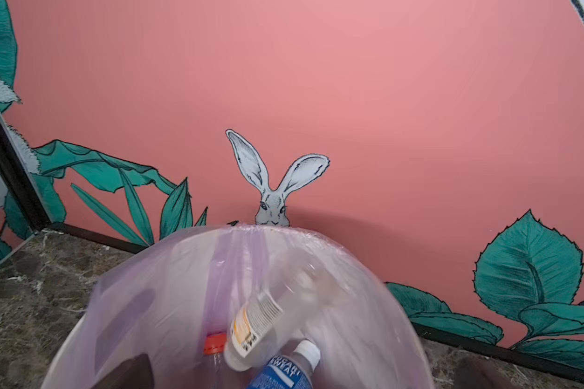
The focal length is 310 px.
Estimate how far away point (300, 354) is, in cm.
36.1
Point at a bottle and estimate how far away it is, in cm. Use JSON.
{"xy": [302, 288], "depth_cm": 34.3}
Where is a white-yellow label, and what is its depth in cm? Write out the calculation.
Position in the image: (259, 313)
Endpoints: (239, 310), (265, 333)
Size in the image = √((265 - 239)² + (333 - 310)²) = 35 px
Actual size ≈ 3.9 cm
Depth = focal length × actual size / size in the image = 310 × 3.9 / 35 = 34.5 cm
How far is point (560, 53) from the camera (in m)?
0.339
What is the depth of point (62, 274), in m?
0.595
